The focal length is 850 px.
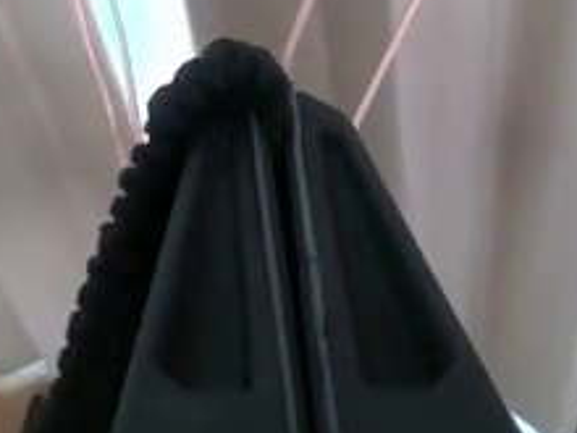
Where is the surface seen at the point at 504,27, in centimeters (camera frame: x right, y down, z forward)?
(16.9, -15.1, 68.1)

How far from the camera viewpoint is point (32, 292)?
108.9 centimetres

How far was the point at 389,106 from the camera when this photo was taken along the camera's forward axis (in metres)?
0.776

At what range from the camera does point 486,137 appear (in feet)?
2.630

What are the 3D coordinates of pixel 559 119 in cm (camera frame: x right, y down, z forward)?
(24.1, -8.9, 78.3)

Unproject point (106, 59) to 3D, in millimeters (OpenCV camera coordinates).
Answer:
(-155, -133, 697)

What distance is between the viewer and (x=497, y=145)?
811mm

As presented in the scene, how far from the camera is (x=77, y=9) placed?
64.2 cm

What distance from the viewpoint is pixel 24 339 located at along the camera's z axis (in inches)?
48.26

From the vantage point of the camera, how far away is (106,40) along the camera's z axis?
0.684 metres

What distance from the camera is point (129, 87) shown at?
0.735 metres

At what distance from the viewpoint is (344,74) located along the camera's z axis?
2.413ft
